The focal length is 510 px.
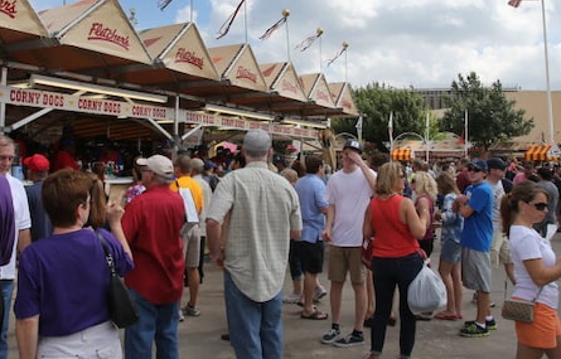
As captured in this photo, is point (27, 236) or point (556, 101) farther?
point (556, 101)

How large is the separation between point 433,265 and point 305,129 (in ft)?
24.3

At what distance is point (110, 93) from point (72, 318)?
7.24m

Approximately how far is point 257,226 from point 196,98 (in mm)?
8550

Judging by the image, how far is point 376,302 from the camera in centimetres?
458

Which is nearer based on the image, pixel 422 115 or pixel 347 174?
pixel 347 174

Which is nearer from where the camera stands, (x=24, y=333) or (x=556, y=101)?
(x=24, y=333)

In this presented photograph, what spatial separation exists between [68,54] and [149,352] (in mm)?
5809

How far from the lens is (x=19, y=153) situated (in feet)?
26.2

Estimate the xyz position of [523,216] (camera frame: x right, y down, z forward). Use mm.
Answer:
(1549, 218, 3683)

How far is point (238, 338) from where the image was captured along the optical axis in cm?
353

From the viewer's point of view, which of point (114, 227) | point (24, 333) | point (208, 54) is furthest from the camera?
point (208, 54)

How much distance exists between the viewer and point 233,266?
3.56m

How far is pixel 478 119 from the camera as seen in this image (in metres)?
39.5

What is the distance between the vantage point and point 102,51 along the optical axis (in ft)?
23.9

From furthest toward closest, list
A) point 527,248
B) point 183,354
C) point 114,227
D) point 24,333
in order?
point 183,354
point 527,248
point 114,227
point 24,333

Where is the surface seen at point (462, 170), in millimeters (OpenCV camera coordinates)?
(3044, -194, 9471)

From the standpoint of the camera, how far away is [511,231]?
368cm

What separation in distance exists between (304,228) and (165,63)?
14.0 ft

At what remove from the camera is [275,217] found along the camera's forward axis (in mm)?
3657

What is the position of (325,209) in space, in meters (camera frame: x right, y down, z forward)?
(0.47, 0.32, 5.90)

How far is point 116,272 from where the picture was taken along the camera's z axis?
246 cm

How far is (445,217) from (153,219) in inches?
153
